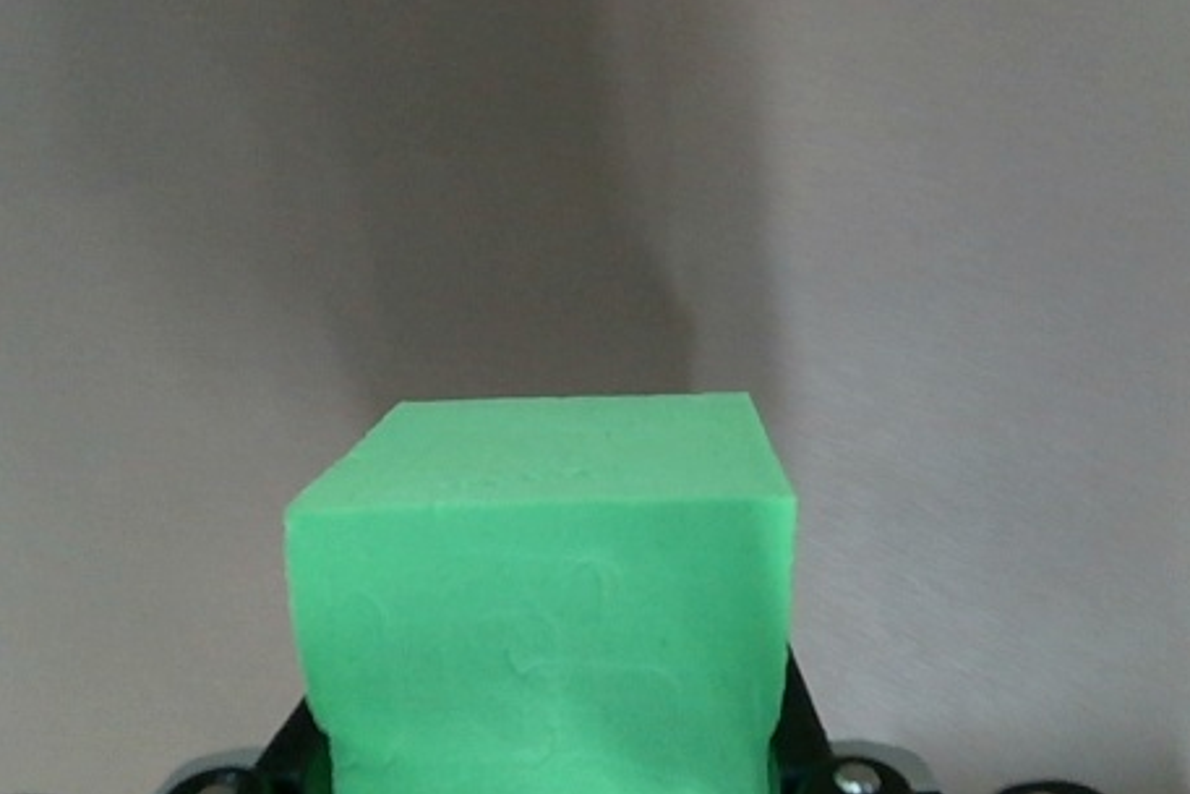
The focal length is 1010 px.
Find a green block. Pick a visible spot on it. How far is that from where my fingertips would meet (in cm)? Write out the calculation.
Where the fingertips would meet: pixel (563, 685), depth ≈ 16.4 cm
Green block: pixel (538, 588), depth ≈ 11.7 cm
Forward = object depth - fingertip depth = 11.7 - 16.4 = -4.7 cm
Right of the fingertips ≈ 0.0 cm
Down from the fingertips ≈ -2.8 cm
Total distance = √(forward² + right² + down²) = √((-4.7)² + 0.0² + (-2.8)²) = 5.5 cm
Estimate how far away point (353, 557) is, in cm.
11.7
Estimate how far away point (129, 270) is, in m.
0.22
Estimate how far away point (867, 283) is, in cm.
21.4
